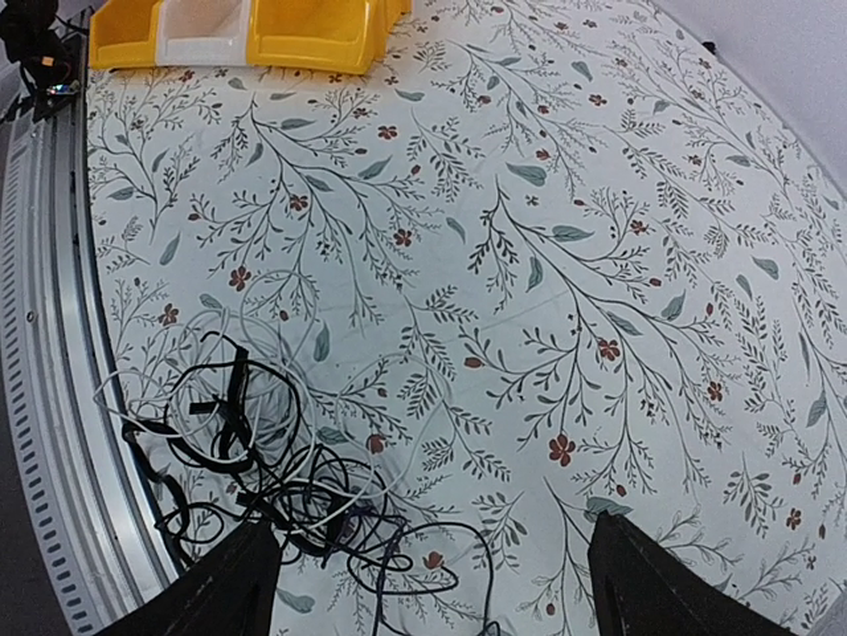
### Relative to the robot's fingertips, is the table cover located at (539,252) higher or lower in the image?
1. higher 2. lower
1

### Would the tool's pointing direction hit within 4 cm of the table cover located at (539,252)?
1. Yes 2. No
2

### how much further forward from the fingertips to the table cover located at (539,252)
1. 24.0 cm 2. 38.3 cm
1

